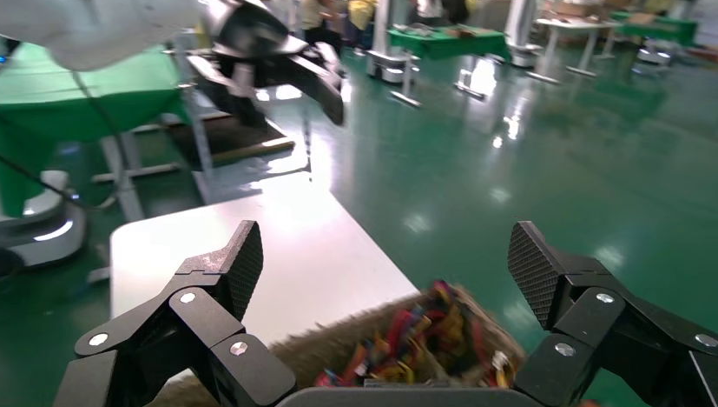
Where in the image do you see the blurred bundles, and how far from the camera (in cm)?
[424,343], 41.3 cm

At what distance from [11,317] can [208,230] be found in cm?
114.9

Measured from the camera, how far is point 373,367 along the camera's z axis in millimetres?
368

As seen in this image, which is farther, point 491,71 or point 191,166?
point 491,71

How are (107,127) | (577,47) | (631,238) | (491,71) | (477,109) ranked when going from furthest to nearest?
(577,47)
(491,71)
(477,109)
(631,238)
(107,127)

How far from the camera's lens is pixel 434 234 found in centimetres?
211.9

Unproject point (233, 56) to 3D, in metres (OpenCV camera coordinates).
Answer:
(-0.117, -0.138, 0.357)

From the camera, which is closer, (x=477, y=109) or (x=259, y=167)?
(x=259, y=167)

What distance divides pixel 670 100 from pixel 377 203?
4.04m

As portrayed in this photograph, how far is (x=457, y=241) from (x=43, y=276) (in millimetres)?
1972

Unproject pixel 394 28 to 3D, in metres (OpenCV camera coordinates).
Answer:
(0.363, -1.775, 3.854)

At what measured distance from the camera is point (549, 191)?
2.49 metres

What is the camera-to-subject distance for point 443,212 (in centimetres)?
228.9

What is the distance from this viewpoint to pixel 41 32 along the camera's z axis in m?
0.47

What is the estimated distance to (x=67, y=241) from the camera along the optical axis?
1673 mm

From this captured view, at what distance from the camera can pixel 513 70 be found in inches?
198.41

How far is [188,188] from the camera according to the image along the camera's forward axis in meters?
2.27

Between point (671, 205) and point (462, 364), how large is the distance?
2.71 meters
